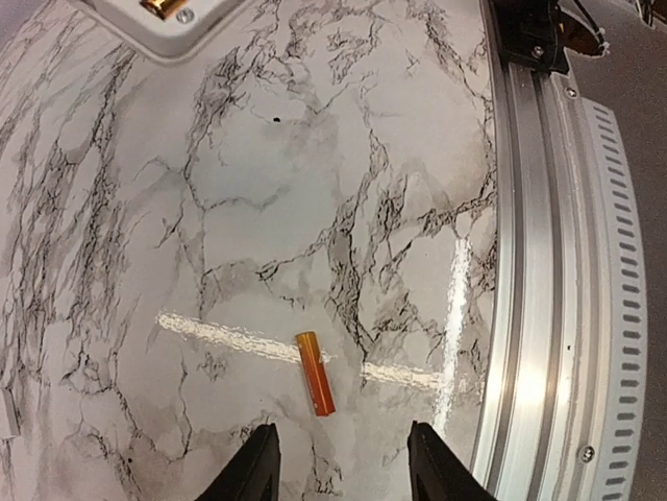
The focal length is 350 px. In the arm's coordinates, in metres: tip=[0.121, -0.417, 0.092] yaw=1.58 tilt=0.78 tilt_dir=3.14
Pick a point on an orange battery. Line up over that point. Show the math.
Orange battery: at (309, 349)
Going straight down, the gripper lands at: (343, 417)
Error right in the picture ≈ -0.017 m
Error up in the picture ≈ 0.035 m
Picture right, in the arm's axes = (cos(yaw), sin(yaw)) = (cos(1.58), sin(1.58)) = (-0.009, 1.000)
Picture up, in the arm's axes = (-sin(yaw), cos(yaw)) = (-1.000, -0.009)
Move = error right · picture right + error up · picture up = -0.017 · (-0.009, 1.000) + 0.035 · (-1.000, -0.009) = (-0.035, -0.017) m
Target = tip + move = (0.121, -0.417) + (-0.035, -0.017) = (0.086, -0.434) m
Distance to move = √((-0.035)² + (-0.017)²) = 0.039 m
Lined up before the move (within 0.02 m)? 0.039 ≥ 0.02, so no
